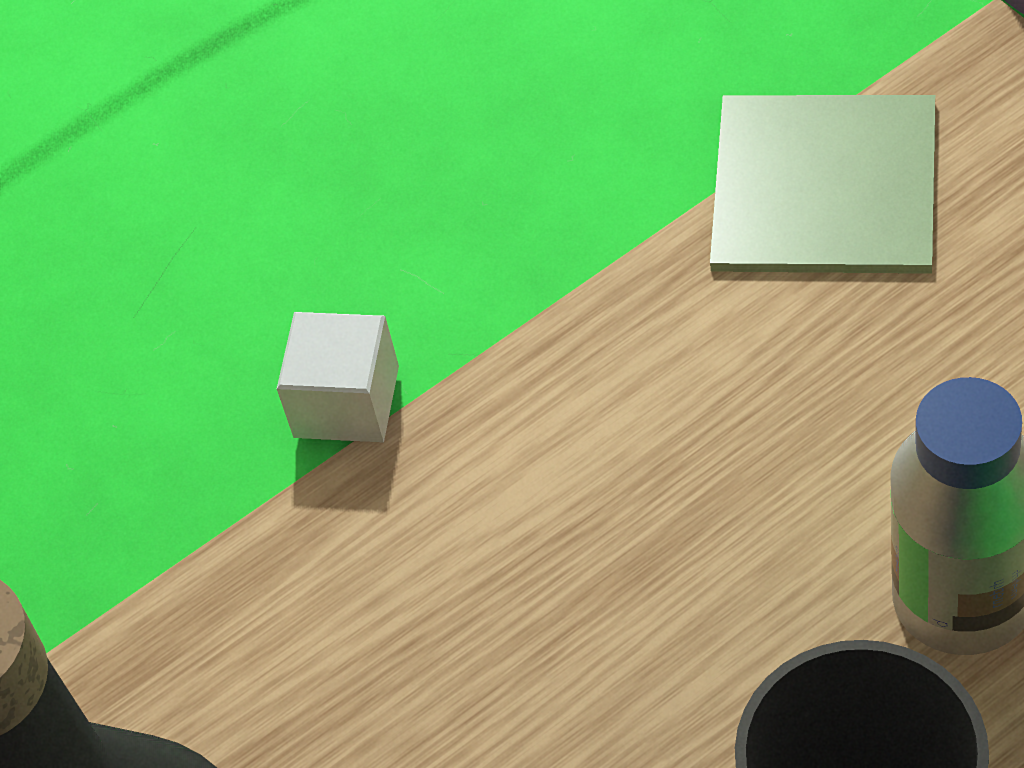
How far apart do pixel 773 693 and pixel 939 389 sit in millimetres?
103

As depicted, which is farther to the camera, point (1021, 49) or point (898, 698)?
point (1021, 49)

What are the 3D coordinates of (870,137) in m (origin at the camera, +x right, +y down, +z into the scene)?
(0.127, -0.087, 0.942)

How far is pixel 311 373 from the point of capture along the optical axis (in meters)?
0.881

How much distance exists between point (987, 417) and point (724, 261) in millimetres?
179

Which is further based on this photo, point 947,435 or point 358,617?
point 358,617

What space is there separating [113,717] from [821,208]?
29.9cm

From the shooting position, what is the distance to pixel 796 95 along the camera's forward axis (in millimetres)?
958

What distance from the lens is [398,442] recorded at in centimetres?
89.9

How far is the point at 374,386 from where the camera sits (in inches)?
34.69

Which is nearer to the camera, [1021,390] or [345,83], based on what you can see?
[1021,390]

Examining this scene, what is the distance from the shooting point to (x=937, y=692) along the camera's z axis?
2.414 ft

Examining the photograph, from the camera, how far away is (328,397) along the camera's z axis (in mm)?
880

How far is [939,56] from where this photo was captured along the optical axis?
966mm

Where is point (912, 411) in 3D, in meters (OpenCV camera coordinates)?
(0.132, 0.009, 0.881)

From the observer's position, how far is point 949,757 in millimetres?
759

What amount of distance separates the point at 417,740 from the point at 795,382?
17.8 centimetres
